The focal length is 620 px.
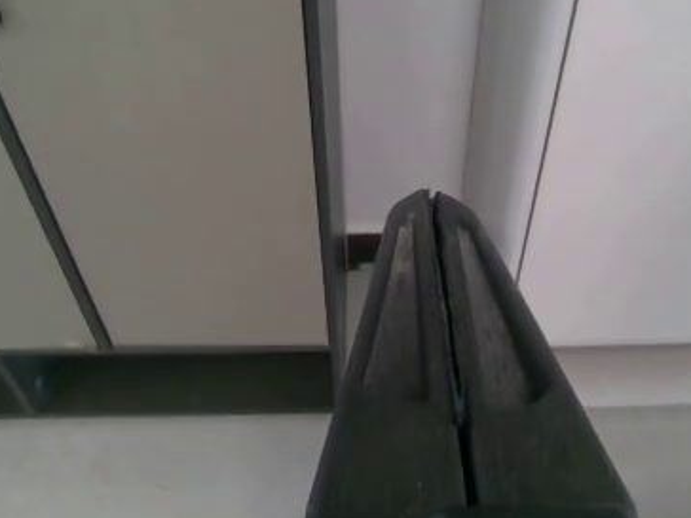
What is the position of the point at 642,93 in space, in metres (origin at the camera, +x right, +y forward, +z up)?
(0.172, 0.346, 0.096)

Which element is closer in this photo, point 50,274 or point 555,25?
point 555,25

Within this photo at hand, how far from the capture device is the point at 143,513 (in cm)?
52.4

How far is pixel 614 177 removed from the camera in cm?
38.7

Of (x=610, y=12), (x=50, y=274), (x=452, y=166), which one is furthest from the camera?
(x=452, y=166)

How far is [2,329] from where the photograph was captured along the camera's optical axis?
490 mm

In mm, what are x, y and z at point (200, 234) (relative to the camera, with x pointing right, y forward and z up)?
(-97, 426, 17)

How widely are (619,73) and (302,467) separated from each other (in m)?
0.399

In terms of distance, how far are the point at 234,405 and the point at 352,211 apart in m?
0.229

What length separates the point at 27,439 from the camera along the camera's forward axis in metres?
0.575

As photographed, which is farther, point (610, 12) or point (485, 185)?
point (485, 185)

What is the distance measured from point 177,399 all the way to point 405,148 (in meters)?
0.317

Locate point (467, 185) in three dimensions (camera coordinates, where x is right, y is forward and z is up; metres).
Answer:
(0.119, 0.596, 0.072)

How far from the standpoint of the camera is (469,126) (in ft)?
1.894

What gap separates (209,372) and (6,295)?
0.188 m

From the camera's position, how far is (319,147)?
14.86 inches

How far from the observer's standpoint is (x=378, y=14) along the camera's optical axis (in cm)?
52.1

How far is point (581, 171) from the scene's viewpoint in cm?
38.4

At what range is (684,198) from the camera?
0.397 meters

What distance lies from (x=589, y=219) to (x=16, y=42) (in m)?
0.359

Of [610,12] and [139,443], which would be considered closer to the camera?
[610,12]

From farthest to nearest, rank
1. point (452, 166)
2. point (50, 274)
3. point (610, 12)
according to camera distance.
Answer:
point (452, 166) > point (50, 274) > point (610, 12)

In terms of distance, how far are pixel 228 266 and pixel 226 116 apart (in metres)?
0.122
